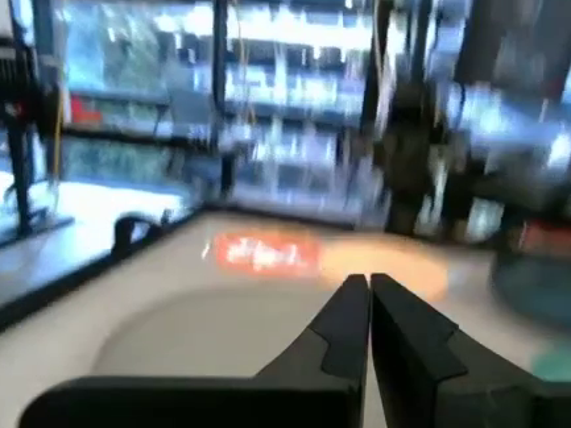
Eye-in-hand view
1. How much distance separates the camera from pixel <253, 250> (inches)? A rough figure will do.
Close to 26in.
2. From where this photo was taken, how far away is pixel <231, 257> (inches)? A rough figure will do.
Approximately 25in.
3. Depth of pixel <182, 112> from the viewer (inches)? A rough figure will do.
Approximately 119in.
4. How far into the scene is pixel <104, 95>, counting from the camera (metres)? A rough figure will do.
Depth: 3.11m.
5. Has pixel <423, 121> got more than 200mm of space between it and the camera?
yes
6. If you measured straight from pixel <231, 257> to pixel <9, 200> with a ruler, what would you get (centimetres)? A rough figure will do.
~347cm
